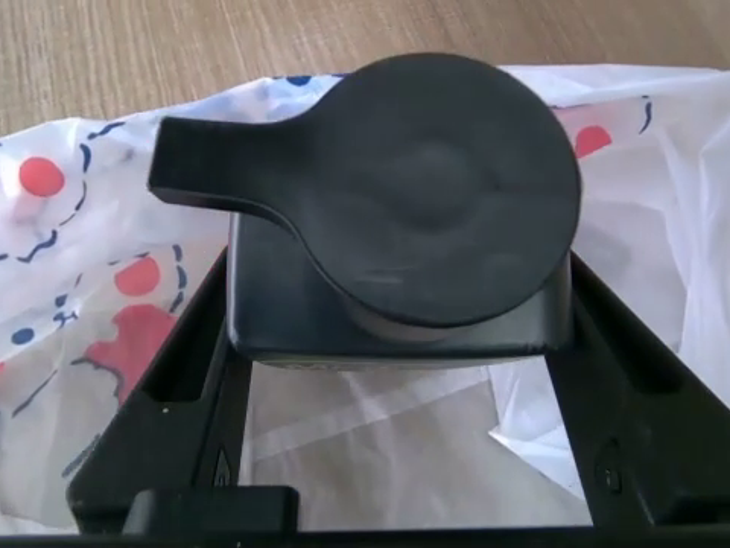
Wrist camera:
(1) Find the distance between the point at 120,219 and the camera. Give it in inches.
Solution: The camera is 6.0 inches from the point at 120,219.
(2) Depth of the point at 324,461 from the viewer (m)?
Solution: Roughly 0.188 meters.
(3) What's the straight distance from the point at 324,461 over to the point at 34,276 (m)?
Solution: Roughly 0.118 meters.
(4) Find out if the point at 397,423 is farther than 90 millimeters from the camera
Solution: Yes
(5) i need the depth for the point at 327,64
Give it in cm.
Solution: Estimated at 24.5 centimeters.
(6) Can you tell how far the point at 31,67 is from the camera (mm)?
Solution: Its depth is about 232 millimeters.
